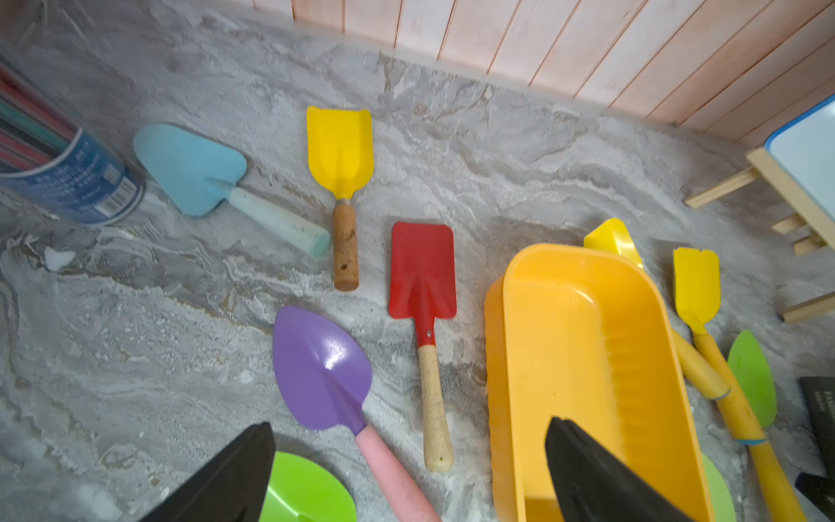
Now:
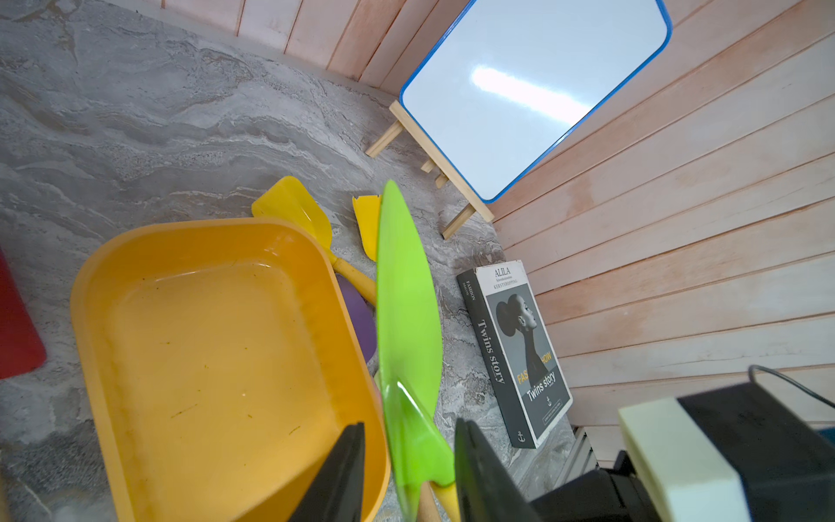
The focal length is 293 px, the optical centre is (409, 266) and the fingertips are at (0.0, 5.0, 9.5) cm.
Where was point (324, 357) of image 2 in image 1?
[625, 400]
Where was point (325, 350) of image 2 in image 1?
[631, 393]
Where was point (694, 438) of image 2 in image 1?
out of view
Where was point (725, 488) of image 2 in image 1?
out of view
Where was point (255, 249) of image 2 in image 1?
[581, 276]
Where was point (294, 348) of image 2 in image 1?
[595, 376]
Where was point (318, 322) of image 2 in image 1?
[628, 362]
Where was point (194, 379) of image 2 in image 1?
[522, 366]
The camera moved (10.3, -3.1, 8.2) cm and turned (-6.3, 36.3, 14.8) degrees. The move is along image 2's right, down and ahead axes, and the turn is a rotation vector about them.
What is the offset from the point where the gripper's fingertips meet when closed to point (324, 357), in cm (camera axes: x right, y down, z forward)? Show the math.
In image 1: (625, 400)
Lens distortion: small
With the camera's turn undone = (625, 400) rotated by (6.3, -36.3, -14.8) degrees = (424, 315)
Disparity in x = 424 − 324 = 100 px
Pixels from centre = 424 − 409 = 15 px
Depth = (focal length × move right − pixels from centre × move ahead) ÷ disparity = (293 × 10.3 − 15 × 8.2) ÷ 100 = (3017.9 − 123) ÷ 100 = 2894.9 ÷ 100 = 28.9 cm
Right of the camera ≈ -8.5 cm
Down from the camera ≈ 8.4 cm
From the fingertips = (right, down, depth) − fingertips = (-8.5, 8.4, 28.9) − (0.0, 5.0, 9.5) = (-8.5, 3.4, 19.4) cm
Between the fingers? no
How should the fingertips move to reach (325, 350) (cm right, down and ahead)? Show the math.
In image 1: (631, 393)
Lens distortion: small
With the camera's turn undone = (631, 393) rotated by (6.3, -36.3, -14.8) degrees = (427, 308)
Disparity in x = 427 − 325 = 102 px
Pixels from centre = 427 − 409 = 18 px
Depth = (focal length × move right − pixels from centre × move ahead) ÷ disparity = (293 × 10.3 − 18 × 8.2) ÷ 102 = (3017.9 − 147.6) ÷ 102 = 2870.3 ÷ 102 = 28.1 cm
Right of the camera ≈ -8.1 cm
Down from the camera ≈ 7.5 cm
From the fingertips = (right, down, depth) − fingertips = (-8.1, 7.5, 28.1) − (0.0, 5.0, 9.5) = (-8.1, 2.5, 18.6) cm
Between the fingers? no
